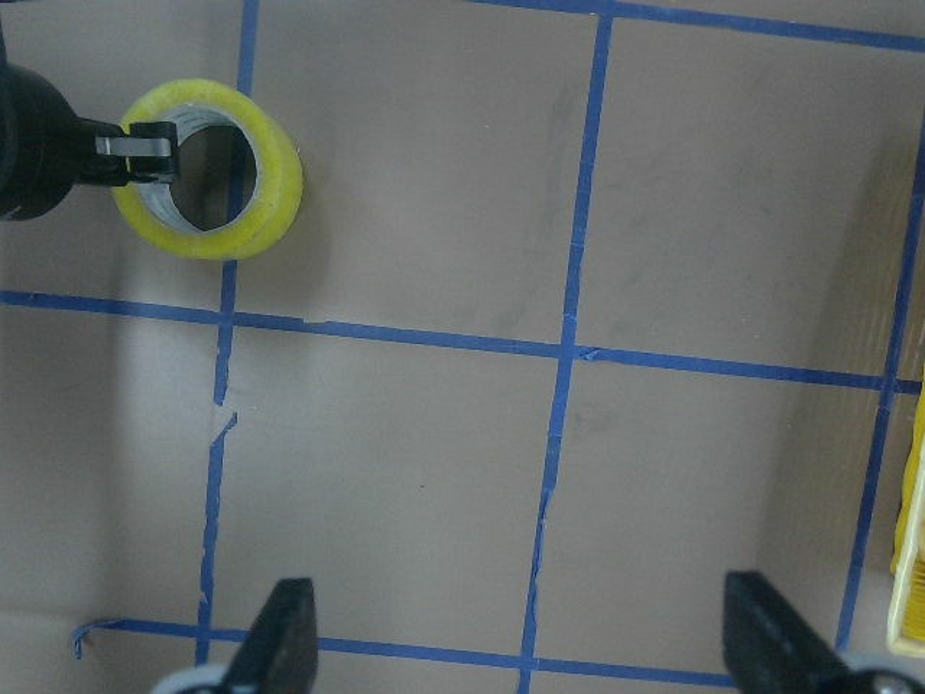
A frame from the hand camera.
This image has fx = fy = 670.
(1) In gripper terms, how much left/right and up/down until the tool tip points at the tape at <197, 104>?
A: 18.3 cm to the left; 18.3 cm down
B: 18.3 cm to the right; 18.3 cm down
C: 18.3 cm to the right; 18.3 cm up
D: 18.3 cm to the left; 18.3 cm up
Solution: D
(2) if the hand moves 50 cm straight ahead, does it still fall short of the tape at <197, 104>
A: No
B: Yes
Solution: A
